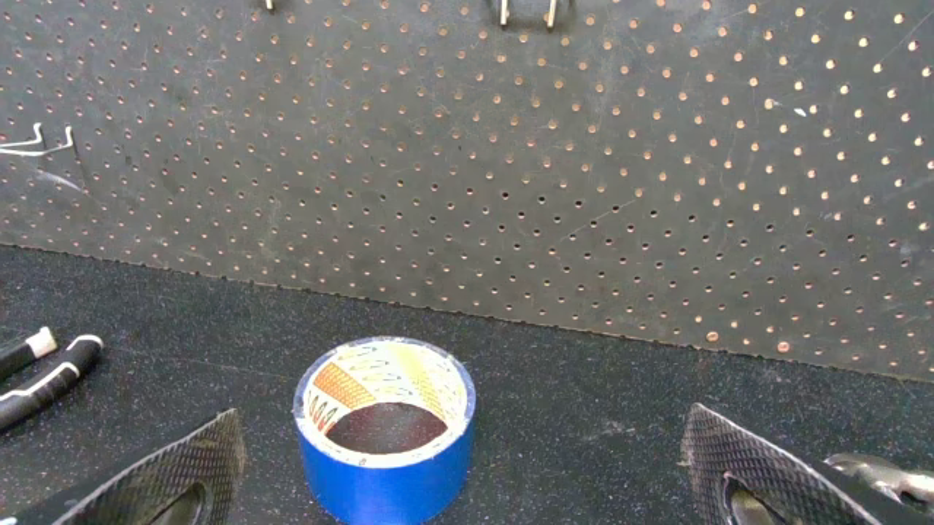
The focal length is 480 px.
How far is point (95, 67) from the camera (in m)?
0.35
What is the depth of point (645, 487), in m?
0.26
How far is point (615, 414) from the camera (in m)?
0.31
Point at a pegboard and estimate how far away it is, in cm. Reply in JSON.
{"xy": [639, 174], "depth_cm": 31.9}
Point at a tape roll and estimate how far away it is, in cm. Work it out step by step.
Location: (397, 487)
Edge pixels: (298, 430), (472, 430)
Span in pixels = 472 - 298 = 174 px
Real span ≈ 8.1 cm
Depth = focal length · real span / span in pixels = 480 · 8.1 / 174 = 22.3 cm
